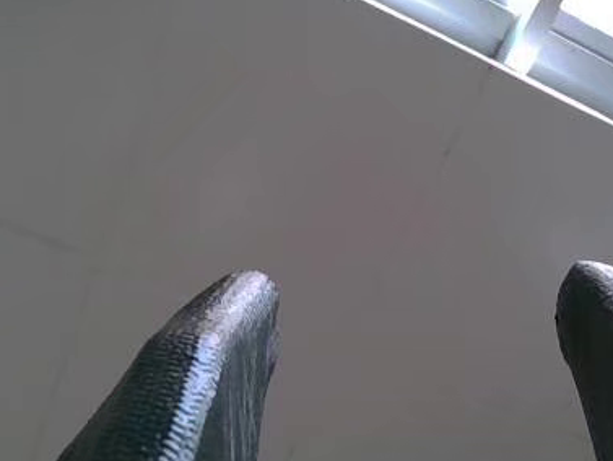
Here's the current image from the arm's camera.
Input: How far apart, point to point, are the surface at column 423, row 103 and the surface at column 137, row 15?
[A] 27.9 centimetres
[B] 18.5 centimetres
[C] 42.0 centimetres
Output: B
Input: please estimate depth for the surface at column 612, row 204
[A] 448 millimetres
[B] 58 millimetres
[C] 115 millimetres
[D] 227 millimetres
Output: A
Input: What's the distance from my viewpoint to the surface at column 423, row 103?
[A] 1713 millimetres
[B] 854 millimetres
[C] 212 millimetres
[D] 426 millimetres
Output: D
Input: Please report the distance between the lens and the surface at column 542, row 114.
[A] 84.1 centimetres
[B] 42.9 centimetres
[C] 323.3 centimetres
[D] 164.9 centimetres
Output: B
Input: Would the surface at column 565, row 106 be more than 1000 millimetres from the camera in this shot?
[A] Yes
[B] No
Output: B
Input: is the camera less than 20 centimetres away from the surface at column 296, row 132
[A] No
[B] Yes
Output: A
